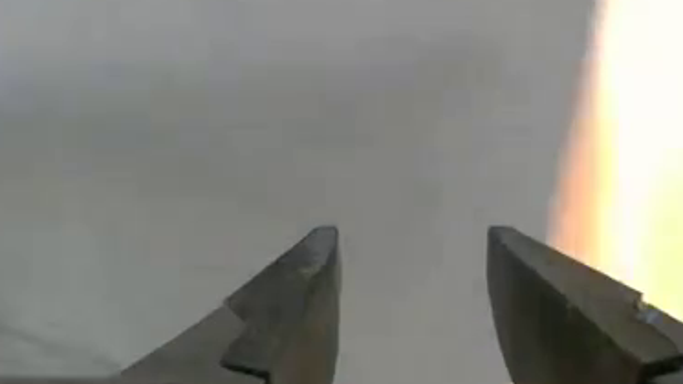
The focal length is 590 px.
How far is the surface at (303, 224) from the surface at (37, 121)? I need it in centimeters. Just the number.
Answer: 9.4
What's the depth to the surface at (37, 121)? I need it in centimeters. Just the number.
Answer: 19.2
distance from camera to the surface at (502, 138)? I need it in centimeters. Just the number.
Answer: 25.2
depth check: the surface at (376, 44) beyond the surface at (132, 74)? (yes/no)
Answer: yes
Which of the two, the surface at (303, 224) or the surface at (530, 63), is further from the camera?
Answer: surface at (530, 63)
Can you tell how far the surface at (198, 216) is from the camera? I need it in centimeters. Just the number.
Answer: 20.7
